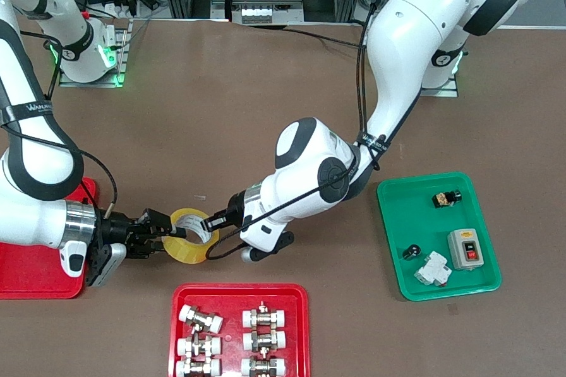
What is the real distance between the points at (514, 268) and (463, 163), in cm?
31.5
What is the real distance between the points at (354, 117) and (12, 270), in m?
1.043
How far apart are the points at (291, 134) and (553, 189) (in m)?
0.906
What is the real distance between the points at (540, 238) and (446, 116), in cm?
42.7
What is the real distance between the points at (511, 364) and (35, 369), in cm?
116.1
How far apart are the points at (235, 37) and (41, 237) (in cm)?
94.0
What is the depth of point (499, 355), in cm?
101.1
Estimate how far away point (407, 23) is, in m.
0.612
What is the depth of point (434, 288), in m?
1.056
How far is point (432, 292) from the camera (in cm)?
104.9
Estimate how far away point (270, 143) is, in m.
1.205
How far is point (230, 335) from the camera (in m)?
1.027
